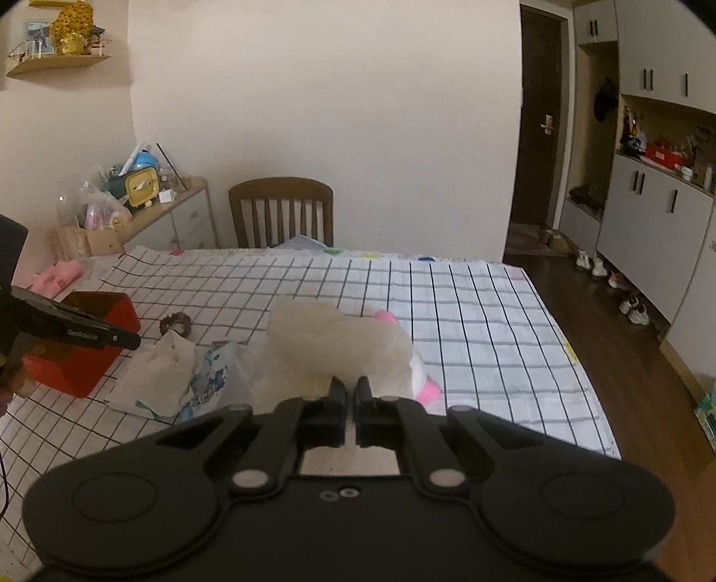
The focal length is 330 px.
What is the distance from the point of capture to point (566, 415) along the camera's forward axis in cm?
32.0

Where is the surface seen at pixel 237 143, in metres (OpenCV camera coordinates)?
(-0.461, -0.655, 1.180)

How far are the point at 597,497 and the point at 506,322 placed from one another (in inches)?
18.72

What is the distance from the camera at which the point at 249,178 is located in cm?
126.4

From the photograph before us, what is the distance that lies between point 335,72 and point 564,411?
1244 millimetres

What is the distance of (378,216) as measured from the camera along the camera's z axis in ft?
4.361

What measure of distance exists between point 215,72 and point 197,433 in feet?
4.686

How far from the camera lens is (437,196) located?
1263mm

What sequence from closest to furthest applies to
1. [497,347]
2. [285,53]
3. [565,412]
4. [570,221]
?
[565,412] < [497,347] < [285,53] < [570,221]

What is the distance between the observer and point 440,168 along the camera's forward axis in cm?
119.7

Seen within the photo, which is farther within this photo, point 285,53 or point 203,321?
point 285,53

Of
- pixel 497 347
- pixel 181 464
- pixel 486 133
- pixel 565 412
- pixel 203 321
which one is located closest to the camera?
pixel 181 464

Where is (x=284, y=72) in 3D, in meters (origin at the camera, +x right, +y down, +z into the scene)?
(-0.253, -0.880, 1.015)

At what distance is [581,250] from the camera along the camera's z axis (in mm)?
2199

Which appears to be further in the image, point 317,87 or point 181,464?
point 317,87

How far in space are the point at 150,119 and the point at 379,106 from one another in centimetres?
98.9

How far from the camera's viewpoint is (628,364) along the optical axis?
4.352ft

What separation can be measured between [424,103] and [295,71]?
501mm

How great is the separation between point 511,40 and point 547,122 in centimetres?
190.7

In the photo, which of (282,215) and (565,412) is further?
(282,215)

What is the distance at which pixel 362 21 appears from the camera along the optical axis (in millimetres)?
886

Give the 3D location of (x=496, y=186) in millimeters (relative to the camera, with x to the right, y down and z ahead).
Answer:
(595, -491, 1210)

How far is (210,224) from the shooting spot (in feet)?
4.363
